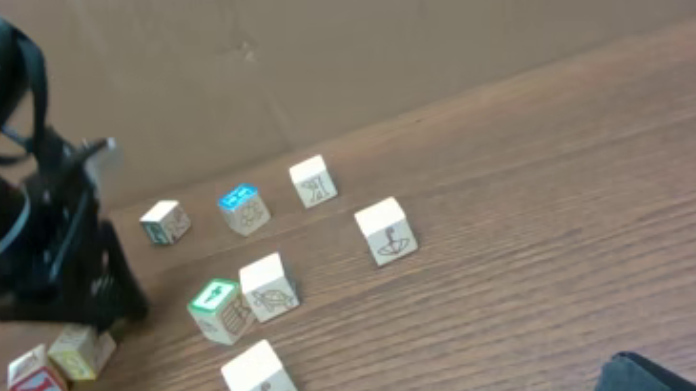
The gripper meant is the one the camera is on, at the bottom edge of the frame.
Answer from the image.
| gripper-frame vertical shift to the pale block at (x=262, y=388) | Down 178 millimetres |
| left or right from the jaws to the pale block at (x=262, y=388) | Left |
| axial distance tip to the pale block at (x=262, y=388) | 178 millimetres |
